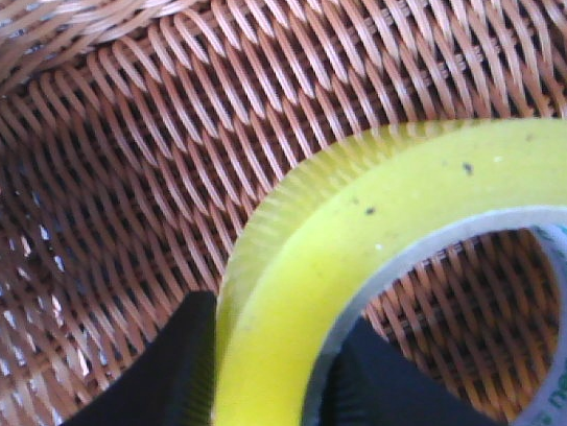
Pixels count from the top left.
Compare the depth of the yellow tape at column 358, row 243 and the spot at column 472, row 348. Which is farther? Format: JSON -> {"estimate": "spot at column 472, row 348"}
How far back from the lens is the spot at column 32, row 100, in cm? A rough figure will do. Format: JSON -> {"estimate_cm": 17}
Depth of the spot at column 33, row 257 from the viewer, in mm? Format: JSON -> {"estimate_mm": 178}
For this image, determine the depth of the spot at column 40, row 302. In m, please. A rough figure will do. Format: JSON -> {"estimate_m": 0.18}
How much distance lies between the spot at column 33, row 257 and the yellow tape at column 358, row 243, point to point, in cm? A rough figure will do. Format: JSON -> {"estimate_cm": 14}
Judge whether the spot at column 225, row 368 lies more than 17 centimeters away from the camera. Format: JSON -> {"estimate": false}
